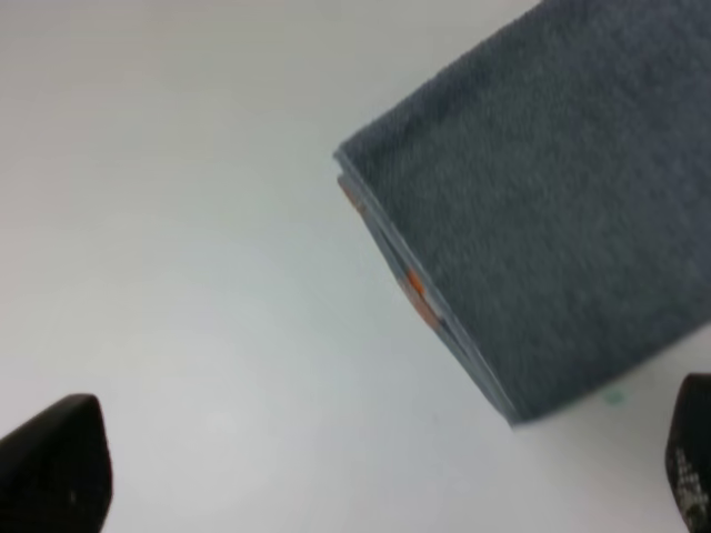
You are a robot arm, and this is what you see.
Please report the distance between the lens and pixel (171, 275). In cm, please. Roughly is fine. About 36cm
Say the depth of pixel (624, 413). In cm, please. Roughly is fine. About 11cm
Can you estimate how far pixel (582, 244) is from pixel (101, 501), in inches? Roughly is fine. About 10in
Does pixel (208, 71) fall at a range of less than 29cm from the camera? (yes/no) No
